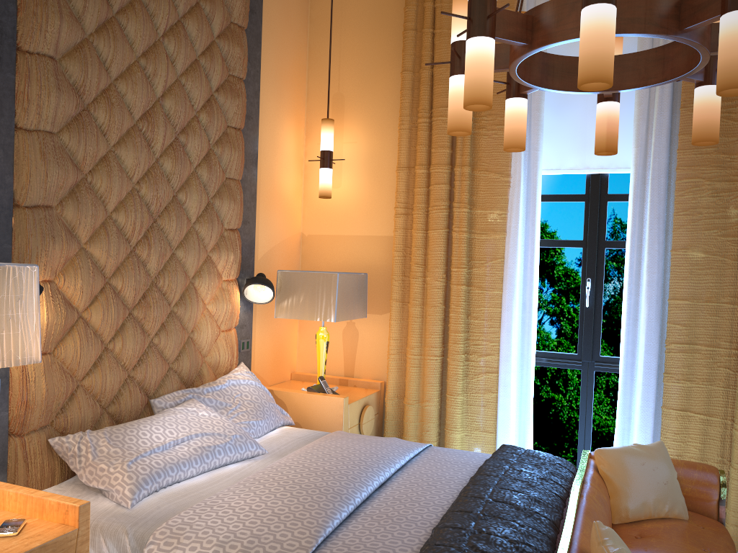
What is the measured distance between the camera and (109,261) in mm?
2816

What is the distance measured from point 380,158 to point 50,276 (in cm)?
246

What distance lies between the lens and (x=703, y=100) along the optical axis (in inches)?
89.0

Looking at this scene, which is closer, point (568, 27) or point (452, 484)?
point (568, 27)

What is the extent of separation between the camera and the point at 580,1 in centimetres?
184

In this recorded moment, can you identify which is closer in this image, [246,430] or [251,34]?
[246,430]

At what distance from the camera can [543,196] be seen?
425cm

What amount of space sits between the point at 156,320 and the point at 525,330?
7.18 ft

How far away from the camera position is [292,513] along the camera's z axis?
225 centimetres

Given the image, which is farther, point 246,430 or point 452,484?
point 246,430

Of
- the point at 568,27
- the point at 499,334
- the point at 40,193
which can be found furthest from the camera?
the point at 499,334

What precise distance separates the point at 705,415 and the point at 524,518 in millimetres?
1875

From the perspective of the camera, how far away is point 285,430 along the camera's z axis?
11.8ft

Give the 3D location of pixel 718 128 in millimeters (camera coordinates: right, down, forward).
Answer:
(1235, -571, 2259)

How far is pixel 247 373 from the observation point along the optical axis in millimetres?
3664

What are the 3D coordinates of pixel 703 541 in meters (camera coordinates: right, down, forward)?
(1.37, 1.03, 2.61)

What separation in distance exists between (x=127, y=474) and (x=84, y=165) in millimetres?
1277

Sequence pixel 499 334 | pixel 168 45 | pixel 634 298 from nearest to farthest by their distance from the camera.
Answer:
pixel 168 45 < pixel 634 298 < pixel 499 334

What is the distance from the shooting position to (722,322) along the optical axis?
11.6 ft

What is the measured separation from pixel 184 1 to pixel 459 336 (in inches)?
95.6

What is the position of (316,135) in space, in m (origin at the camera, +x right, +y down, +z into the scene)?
(-0.38, -1.11, 4.60)

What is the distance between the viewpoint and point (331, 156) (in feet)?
14.2

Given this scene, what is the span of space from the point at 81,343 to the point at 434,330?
2129mm
